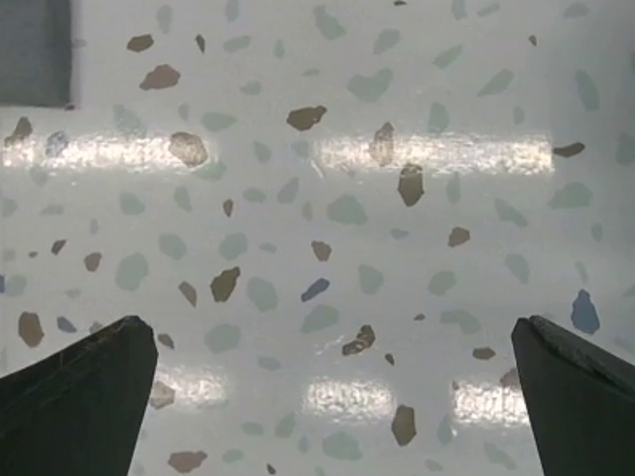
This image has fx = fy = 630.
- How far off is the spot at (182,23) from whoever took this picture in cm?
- 31.8cm
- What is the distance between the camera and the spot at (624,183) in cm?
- 29.0cm
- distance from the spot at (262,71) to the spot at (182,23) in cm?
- 4.8cm
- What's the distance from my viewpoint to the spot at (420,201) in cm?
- 30.5cm
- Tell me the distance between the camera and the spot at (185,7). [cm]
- 31.7cm
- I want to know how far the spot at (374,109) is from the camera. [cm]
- 30.6cm
